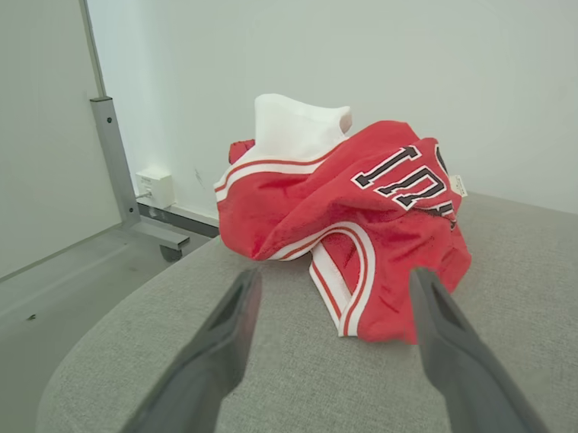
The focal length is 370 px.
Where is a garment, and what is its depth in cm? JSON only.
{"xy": [346, 215], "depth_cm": 28.3}
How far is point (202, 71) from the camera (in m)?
0.836
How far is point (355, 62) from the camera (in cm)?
69.1
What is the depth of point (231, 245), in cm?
31.8
